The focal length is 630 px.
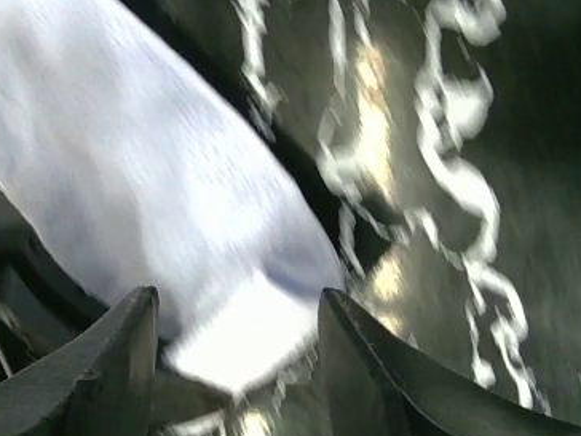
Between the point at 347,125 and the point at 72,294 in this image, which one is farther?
the point at 72,294

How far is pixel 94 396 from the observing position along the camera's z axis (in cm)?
8.6

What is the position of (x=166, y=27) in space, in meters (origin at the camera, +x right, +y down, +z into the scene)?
(-0.051, -0.078, 0.256)

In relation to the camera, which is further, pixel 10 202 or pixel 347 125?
pixel 10 202

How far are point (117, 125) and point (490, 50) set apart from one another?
153 mm

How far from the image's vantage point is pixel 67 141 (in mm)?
283

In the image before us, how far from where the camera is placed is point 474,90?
0.679 ft

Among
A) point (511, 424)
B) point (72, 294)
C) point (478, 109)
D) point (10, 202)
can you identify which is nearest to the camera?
point (511, 424)

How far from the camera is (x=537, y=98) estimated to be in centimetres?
19.9

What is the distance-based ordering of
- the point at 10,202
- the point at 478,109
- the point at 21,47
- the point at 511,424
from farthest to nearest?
the point at 10,202, the point at 21,47, the point at 478,109, the point at 511,424

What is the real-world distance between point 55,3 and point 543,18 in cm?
19.5

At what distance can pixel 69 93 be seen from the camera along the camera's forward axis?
27.5 cm

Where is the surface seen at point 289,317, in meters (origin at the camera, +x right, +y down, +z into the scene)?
(-0.001, 0.038, 0.241)

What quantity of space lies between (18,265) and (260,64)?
122 millimetres

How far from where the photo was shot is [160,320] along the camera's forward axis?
288 mm

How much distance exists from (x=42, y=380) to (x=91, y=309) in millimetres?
182

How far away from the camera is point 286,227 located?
0.242 m

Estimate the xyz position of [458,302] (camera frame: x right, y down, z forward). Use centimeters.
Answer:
(6.1, 3.1, 23.2)

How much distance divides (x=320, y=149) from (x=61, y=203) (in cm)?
13.5

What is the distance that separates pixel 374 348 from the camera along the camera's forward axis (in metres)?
0.105

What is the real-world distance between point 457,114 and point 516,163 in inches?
0.98

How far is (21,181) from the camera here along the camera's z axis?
0.302m

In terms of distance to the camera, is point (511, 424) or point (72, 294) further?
point (72, 294)
